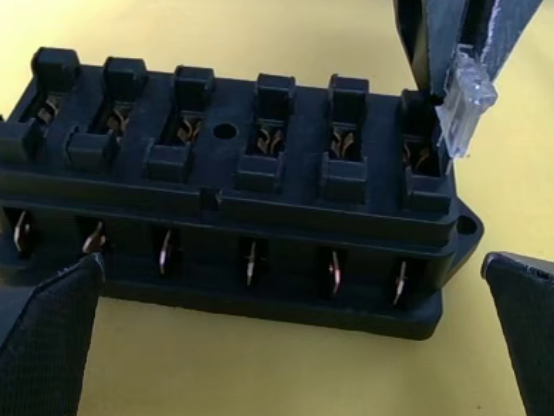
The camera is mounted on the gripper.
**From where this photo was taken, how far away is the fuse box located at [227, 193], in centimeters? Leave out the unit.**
10.4

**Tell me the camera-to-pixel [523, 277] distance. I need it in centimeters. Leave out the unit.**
9.1

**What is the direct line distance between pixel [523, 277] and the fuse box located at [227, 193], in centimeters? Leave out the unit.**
5.2

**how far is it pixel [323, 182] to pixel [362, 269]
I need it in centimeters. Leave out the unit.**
2.0

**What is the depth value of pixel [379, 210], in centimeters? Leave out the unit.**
10.3

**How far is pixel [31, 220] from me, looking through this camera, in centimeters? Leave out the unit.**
11.0

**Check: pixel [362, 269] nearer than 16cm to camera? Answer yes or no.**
yes

